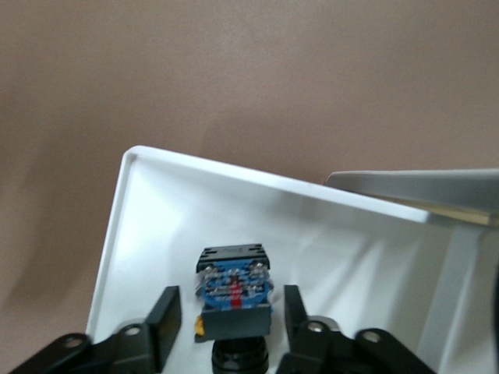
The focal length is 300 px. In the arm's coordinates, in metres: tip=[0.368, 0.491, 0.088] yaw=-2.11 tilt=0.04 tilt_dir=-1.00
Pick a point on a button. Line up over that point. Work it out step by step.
Button: pixel (234, 292)
Going straight down, the gripper lands at: (231, 297)
Gap right in the picture: about 0.002 m
Gap up in the picture: about 0.012 m
Picture right, in the arm's axes = (cos(yaw), sin(yaw)) = (cos(-2.11), sin(-2.11)) = (-0.513, -0.858)
Picture up, in the arm's axes = (-sin(yaw), cos(yaw)) = (0.858, -0.513)
Move = gap right * picture right + gap up * picture up = 0.002 * (-0.513, -0.858) + 0.012 * (0.858, -0.513) = (0.009, -0.008) m
Goal = tip + move = (0.368, 0.491) + (0.009, -0.008) = (0.377, 0.483) m
Length of the move = sqrt(0.009^2 + (-0.008)^2) = 0.012 m
Lined up already (within 0.02 m)? 0.012 < 0.02, so yes
